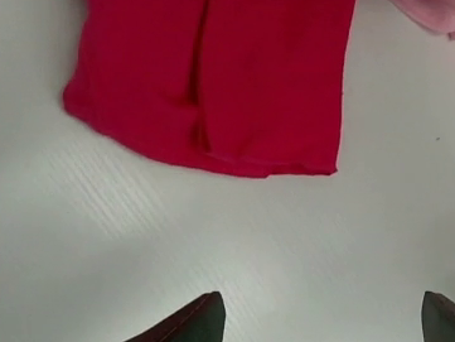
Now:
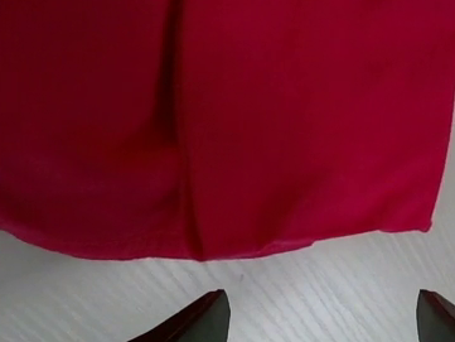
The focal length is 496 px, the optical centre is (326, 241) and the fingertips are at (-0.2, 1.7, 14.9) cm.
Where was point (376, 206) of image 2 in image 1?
[301, 151]
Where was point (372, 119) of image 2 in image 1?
[294, 104]
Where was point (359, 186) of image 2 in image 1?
[290, 138]
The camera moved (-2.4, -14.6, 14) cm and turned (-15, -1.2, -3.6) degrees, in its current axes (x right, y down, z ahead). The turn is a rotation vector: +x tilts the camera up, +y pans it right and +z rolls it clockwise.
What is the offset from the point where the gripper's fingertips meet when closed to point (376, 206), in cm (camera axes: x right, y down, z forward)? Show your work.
Same point in image 1: (301, 151)
Lens distortion: small
Without the rotation = (301, 151) rotated by (15, 1.2, 3.6) degrees = (320, 6)
Disparity in y = 6 − 206 = -200 px
Pixels from centre = 6 − 241 = -235 px
Depth = (focal length × move down − pixels from centre × move ahead) / disparity = (496 × (-14.6) − (-235) × 14) / (-200) = (-7241.6 − (-3290)) / (-200) = -3951.6 / (-200) = 19.8 cm
Right of the camera = (x − centre x) × depth / focal length = (376 − 326) × 19.8 / 496 = 2.0 cm
Down from the camera = (y − centre y) × depth / focal length = (206 − 241) × 19.8 / 496 = -1.4 cm
From the fingertips = (right, down, depth) − fingertips = (2.0, -1.4, 19.8) − (-0.2, 1.7, 14.9) = (2.2, -3.1, 4.9) cm
If I closed now, would that point be between the fingertips? no
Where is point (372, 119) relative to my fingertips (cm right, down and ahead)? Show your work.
Same point in image 1: (294, 104)
Lens distortion: small
Without the rotation = (294, 104) rotated by (15, 1.2, 3.6) degrees = (315, -52)
Disparity in y = -52 − 119 = -171 px
Pixels from centre = -52 − 241 = -293 px
Depth = (focal length × move down − pixels from centre × move ahead) / disparity = (496 × (-14.6) − (-293) × 14) / (-171) = (-7241.6 − (-4102)) / (-171) = -3139.6 / (-171) = 18.4 cm
Right of the camera = (x − centre x) × depth / focal length = (372 − 326) × 18.4 / 496 = 1.7 cm
Down from the camera = (y − centre y) × depth / focal length = (119 − 241) × 18.4 / 496 = -4.5 cm
From the fingertips = (right, down, depth) − fingertips = (1.7, -4.5, 18.4) − (-0.2, 1.7, 14.9) = (1.9, -6.2, 3.5) cm
If I closed now, would that point be between the fingertips? no
